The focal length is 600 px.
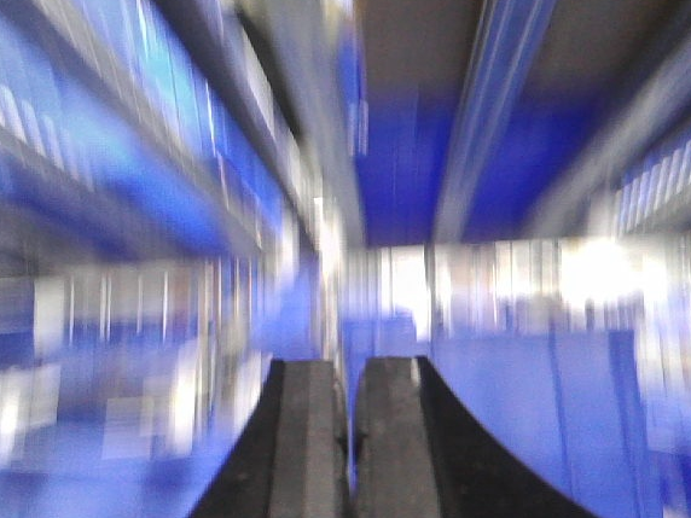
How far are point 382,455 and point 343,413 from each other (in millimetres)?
15

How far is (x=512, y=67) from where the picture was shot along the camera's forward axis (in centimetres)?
48.3

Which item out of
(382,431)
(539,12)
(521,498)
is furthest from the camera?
(539,12)

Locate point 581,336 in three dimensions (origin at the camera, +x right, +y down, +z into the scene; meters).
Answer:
(0.244, 0.080, 0.630)

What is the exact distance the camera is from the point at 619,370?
2.017 feet

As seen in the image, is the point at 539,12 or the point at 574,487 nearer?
the point at 539,12

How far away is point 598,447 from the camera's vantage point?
599mm

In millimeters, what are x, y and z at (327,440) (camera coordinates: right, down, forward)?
(-3, 28, 94)

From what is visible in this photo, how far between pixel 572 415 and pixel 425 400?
0.571m

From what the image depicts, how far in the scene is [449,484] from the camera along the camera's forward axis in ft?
0.262

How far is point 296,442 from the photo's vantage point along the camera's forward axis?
0.094 meters

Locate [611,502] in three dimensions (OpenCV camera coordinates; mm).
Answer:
(241, 221, 559)

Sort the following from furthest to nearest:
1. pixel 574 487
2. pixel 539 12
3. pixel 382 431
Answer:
pixel 574 487 > pixel 539 12 > pixel 382 431

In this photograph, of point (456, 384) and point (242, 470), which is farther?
point (456, 384)

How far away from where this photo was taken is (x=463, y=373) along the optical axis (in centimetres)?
60.8

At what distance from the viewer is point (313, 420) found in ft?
0.324

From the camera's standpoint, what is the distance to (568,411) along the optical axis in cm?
61.6

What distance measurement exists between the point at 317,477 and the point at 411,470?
0.043ft

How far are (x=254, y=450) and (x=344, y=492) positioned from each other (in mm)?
16

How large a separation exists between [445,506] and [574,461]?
1.902 feet

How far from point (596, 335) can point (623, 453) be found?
0.377ft

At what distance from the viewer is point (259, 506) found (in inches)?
3.08
